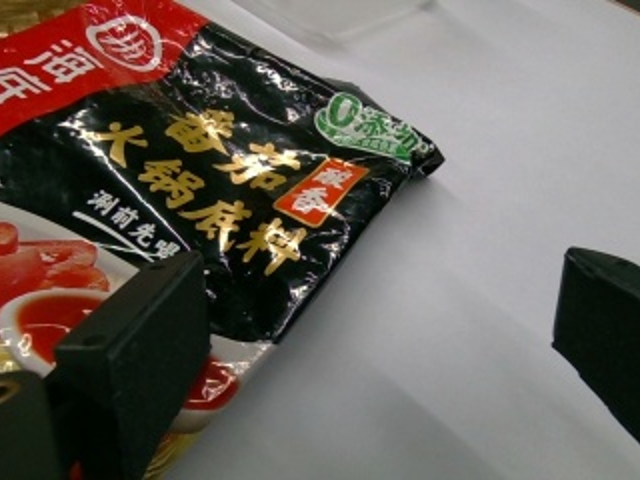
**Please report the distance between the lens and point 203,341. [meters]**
0.096 meters.

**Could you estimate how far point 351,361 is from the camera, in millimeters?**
133 millimeters.

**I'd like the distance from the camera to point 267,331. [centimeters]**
10.8 centimeters.

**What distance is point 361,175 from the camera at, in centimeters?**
14.2 centimeters.

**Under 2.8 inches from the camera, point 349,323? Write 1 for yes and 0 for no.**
0

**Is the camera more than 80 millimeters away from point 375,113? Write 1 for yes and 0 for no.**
1

